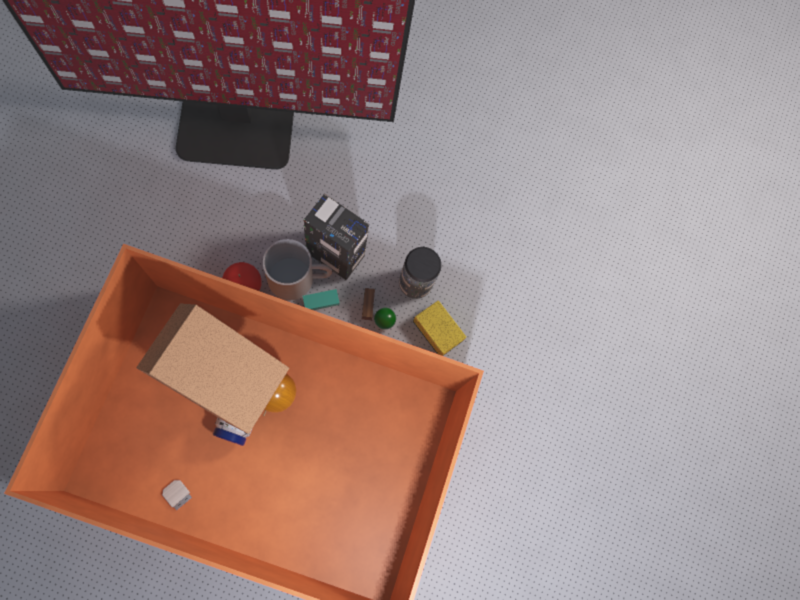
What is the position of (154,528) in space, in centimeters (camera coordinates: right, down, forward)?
(-39.6, 36.8, 116.4)

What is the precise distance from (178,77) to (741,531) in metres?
1.306

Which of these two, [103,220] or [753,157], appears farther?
[753,157]

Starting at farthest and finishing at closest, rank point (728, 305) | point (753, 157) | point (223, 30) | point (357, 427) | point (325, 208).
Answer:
1. point (753, 157)
2. point (728, 305)
3. point (357, 427)
4. point (325, 208)
5. point (223, 30)

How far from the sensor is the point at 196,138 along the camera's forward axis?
55.68 inches

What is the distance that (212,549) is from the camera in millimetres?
1156

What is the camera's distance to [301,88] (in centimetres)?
127.9

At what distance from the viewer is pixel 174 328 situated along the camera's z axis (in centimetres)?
107.2

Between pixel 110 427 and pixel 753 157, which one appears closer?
pixel 110 427

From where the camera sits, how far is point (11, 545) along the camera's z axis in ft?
3.962

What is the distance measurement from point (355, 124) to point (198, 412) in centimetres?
64.3

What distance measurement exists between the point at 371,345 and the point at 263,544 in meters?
0.394

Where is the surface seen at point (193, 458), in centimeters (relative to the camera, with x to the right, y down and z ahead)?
(-36.2, 27.8, 126.8)

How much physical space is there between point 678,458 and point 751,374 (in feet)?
0.755

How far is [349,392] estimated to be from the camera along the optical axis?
1323mm

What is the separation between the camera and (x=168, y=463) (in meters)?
1.262

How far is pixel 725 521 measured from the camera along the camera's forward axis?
1.330m
